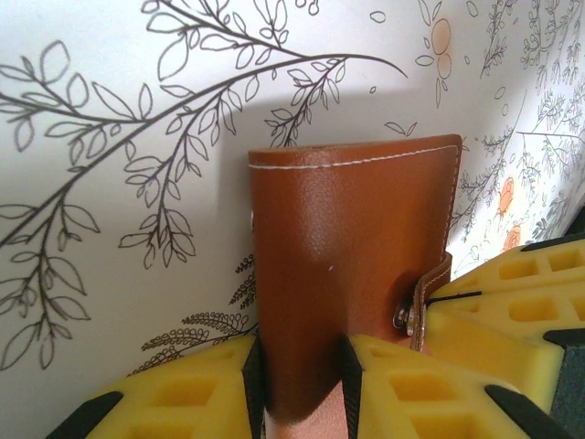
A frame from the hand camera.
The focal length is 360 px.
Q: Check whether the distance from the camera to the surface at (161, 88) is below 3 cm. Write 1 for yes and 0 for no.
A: 0
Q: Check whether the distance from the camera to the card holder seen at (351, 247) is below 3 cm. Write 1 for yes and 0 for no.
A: 0
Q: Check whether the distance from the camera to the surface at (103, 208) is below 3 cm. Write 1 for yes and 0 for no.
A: 0
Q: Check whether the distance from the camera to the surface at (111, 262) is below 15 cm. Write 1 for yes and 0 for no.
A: 1
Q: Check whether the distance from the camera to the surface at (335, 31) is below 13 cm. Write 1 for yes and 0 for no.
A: 1
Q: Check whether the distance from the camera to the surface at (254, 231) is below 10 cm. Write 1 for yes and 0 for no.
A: 1
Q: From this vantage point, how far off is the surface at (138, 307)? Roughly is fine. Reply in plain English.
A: Looking through the camera, the surface at (138, 307) is about 7 cm away.
